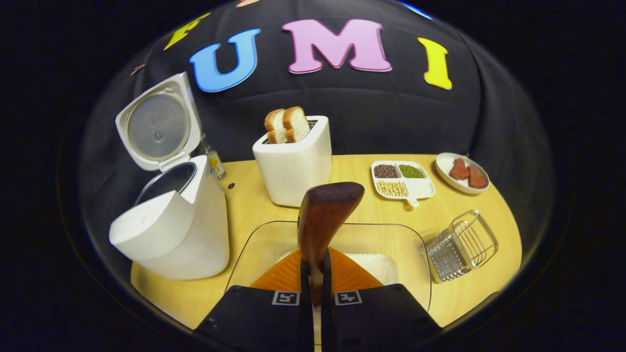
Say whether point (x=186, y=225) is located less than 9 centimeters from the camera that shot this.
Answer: No
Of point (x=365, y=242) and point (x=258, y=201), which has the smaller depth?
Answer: Point (x=365, y=242)
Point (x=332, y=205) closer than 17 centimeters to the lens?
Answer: Yes
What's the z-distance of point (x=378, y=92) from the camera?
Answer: Roughly 45.7 centimeters
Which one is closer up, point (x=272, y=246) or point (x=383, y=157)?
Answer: Point (x=272, y=246)
